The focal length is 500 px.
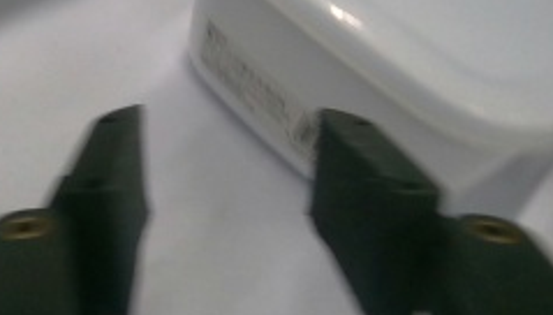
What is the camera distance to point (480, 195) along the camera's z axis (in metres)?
0.190

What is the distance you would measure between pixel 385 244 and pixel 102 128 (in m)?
0.057

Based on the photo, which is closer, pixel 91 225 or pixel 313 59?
pixel 91 225

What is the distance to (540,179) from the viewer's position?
0.205m

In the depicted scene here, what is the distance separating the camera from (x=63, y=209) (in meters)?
0.075

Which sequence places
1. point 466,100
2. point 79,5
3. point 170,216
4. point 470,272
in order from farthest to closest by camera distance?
point 79,5
point 170,216
point 466,100
point 470,272

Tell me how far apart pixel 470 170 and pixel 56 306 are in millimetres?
106

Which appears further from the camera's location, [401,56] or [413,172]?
[401,56]

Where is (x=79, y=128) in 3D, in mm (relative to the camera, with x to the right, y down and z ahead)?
(-64, -9, 155)

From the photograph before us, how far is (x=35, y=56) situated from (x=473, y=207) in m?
0.161

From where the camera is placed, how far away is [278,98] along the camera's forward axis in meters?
0.153

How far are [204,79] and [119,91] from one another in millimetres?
31

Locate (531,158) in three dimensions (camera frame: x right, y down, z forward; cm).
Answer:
(9.6, 0.1, 21.0)

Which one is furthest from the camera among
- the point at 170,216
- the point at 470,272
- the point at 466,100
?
the point at 170,216

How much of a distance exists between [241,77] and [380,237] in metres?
0.086

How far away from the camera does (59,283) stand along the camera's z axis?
6.1cm

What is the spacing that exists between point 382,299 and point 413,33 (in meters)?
0.064

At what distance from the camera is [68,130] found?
153 millimetres

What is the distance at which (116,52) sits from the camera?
0.176 metres

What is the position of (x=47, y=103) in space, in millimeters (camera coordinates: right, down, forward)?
(-75, -18, 156)

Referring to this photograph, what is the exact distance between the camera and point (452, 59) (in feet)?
0.401

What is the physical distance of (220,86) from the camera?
17.0 cm

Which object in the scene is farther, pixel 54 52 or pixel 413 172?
pixel 54 52
